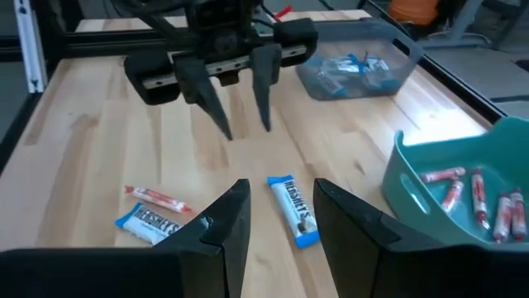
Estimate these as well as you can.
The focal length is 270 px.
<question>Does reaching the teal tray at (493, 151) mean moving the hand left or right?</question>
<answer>right</answer>
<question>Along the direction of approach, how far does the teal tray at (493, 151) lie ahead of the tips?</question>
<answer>23.8 cm</answer>
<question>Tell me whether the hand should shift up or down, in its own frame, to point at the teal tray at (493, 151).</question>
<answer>down</answer>
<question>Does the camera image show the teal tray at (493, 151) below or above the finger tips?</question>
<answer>above</answer>
